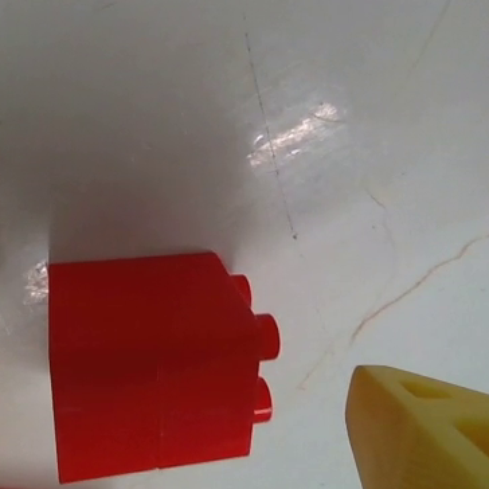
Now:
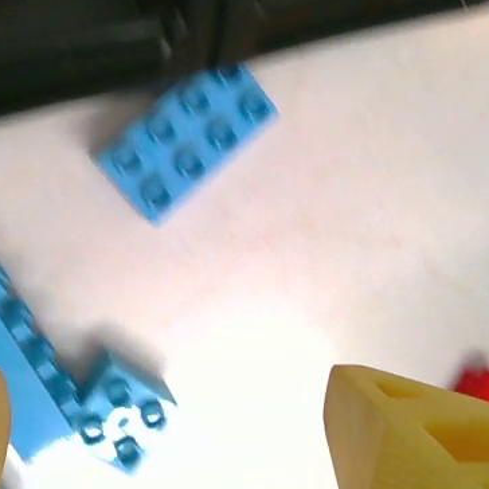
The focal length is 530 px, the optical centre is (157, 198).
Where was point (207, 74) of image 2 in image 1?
out of view
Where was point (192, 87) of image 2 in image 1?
out of view
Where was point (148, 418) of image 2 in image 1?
out of view
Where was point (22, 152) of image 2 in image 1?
out of view
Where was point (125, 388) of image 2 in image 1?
out of view
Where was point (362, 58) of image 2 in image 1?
out of view
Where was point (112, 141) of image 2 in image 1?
out of view
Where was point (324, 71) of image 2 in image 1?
out of view
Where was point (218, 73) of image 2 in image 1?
out of view
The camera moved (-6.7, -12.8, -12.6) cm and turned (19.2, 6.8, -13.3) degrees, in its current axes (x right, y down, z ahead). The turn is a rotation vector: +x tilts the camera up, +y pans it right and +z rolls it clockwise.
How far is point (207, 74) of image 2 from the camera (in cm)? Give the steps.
In image 1: out of view, so can't triangulate
Estimated depth ≈ 18.9 cm
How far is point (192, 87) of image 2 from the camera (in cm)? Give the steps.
In image 1: out of view, so can't triangulate
Estimated depth ≈ 18.7 cm
